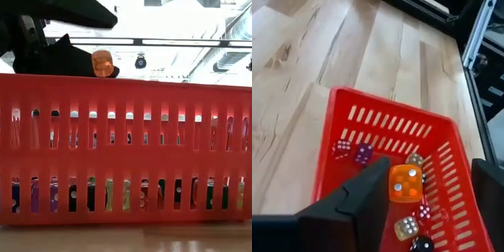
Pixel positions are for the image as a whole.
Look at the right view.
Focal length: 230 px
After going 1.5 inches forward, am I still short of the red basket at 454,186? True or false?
True
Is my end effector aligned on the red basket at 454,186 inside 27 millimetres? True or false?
False
